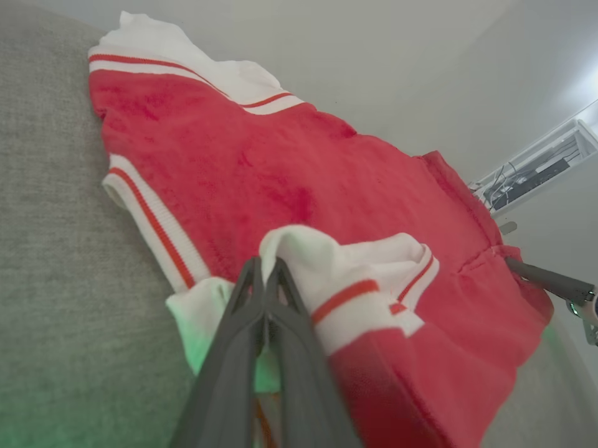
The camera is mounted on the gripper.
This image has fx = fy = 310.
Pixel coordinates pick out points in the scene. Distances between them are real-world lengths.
The spot at (151, 325) and the spot at (28, 54) are 16.0 cm apart.
In this image, the depth of the spot at (41, 289) is roughly 8.7 cm.
Of the spot at (157, 396) and the spot at (28, 54), the lower depth value goes to the spot at (157, 396).
Looking through the camera, the spot at (151, 325) is about 10.1 cm away.
